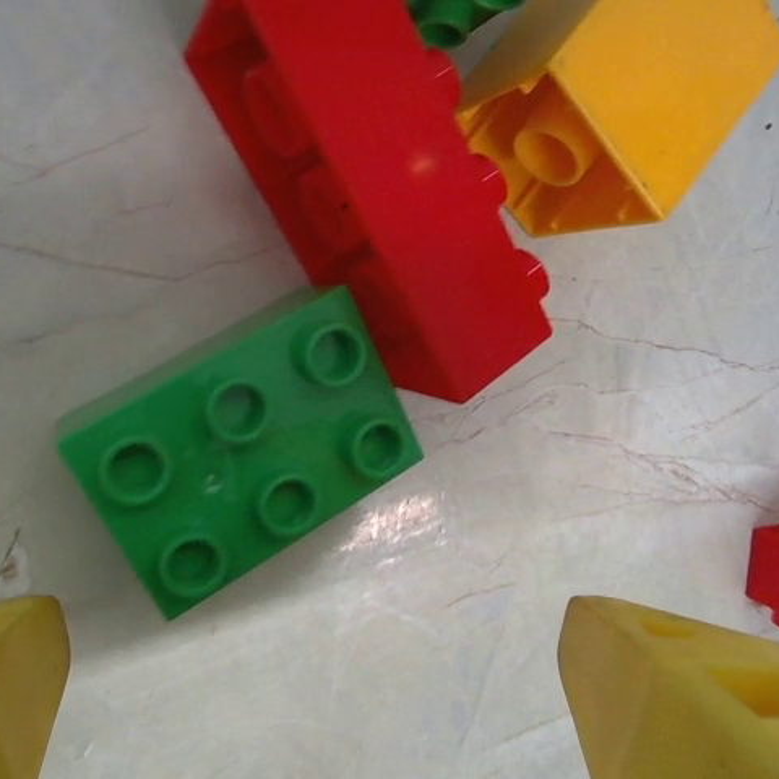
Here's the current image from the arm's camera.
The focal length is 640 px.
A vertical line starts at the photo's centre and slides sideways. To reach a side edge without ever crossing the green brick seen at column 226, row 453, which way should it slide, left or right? right
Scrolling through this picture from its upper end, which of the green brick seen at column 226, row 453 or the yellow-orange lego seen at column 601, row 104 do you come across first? the yellow-orange lego
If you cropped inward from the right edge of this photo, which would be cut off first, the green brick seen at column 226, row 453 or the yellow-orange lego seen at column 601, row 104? the yellow-orange lego
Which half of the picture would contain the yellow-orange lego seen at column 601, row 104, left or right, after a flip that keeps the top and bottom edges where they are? left
